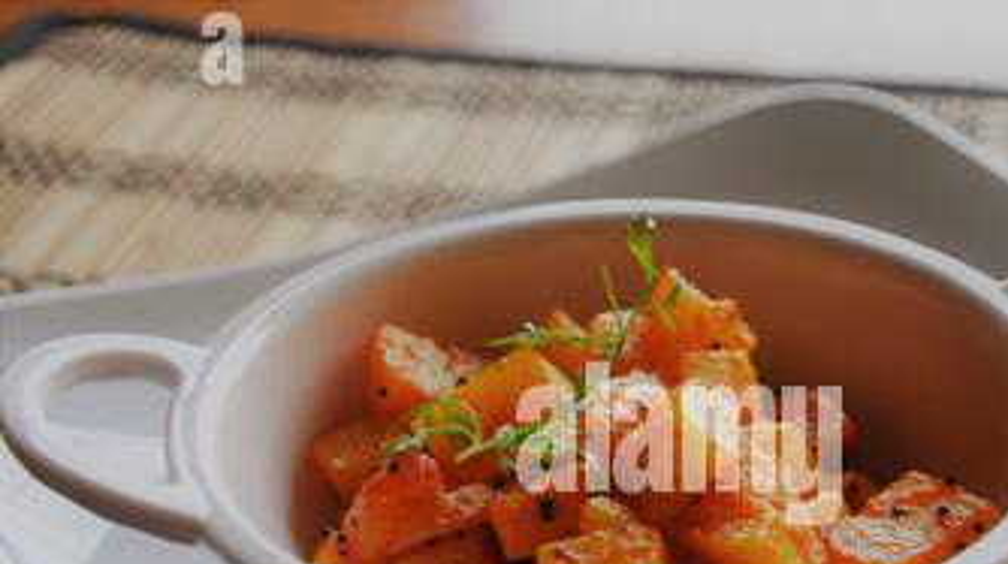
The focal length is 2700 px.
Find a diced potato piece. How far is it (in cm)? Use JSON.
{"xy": [759, 550], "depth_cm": 35.5}
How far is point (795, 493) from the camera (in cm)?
37.3
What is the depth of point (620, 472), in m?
0.369
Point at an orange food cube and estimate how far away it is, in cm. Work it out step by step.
Position in the image: (879, 553)
Edge pixels: (831, 562), (952, 541)
Apparent size = sqrt((952 - 831)^2 + (562 - 541)^2) = 123 px
Physical size ≈ 1.6 cm
Depth = focal length * physical size / apparent size = 2700 * 1.6 / 123 = 35.1 cm
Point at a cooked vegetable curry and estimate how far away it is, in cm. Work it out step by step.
Position in the image: (602, 538)
Edge pixels: (312, 453), (988, 526)
Apparent size = sqrt((988 - 312)^2 + (526 - 453)^2) = 680 px
Physical size ≈ 9.4 cm
Depth = focal length * physical size / apparent size = 2700 * 9.4 / 680 = 37.3 cm
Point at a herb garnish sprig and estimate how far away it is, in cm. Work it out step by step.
Position in the image: (538, 336)
Edge pixels: (390, 456), (659, 269)
Apparent size = sqrt((659 - 390)^2 + (456 - 269)^2) = 328 px
Physical size ≈ 4.7 cm
Depth = focal length * physical size / apparent size = 2700 * 4.7 / 328 = 38.7 cm
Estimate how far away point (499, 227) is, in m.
0.422
